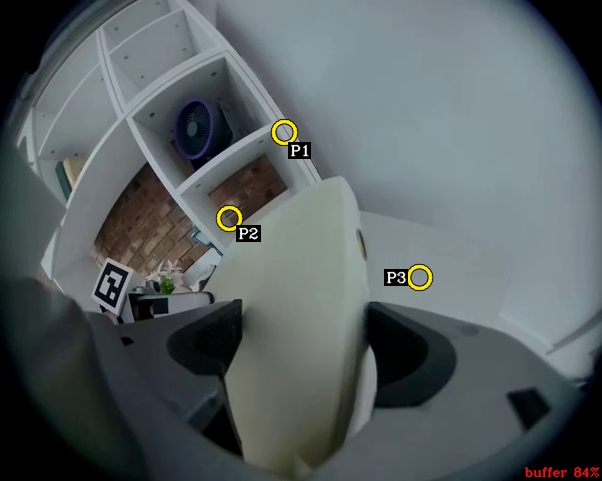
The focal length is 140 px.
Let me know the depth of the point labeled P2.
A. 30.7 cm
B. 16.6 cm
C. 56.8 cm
C
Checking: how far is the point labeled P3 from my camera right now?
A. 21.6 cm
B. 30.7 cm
A
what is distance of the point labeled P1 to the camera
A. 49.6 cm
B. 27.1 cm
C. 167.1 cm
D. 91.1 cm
B
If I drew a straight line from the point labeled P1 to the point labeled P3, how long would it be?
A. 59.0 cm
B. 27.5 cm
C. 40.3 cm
C
